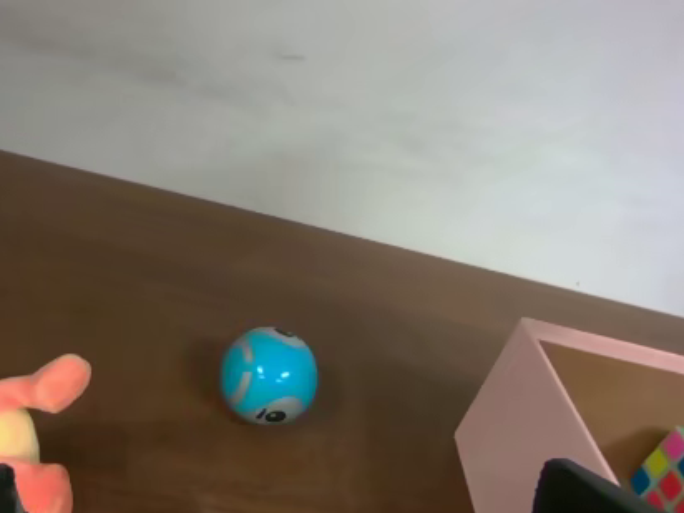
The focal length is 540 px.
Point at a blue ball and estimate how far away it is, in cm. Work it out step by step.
Position in the image: (269, 379)
Opposite edges: (268, 327), (268, 424)
Size in pixels = 424 - 327 = 97 px
Actual size ≈ 5.7 cm
Distance from the camera = focal length × actual size / size in pixels = 540 × 5.7 / 97 = 31.7 cm
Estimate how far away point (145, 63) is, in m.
0.546
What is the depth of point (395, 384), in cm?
41.1
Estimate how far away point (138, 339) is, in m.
0.383
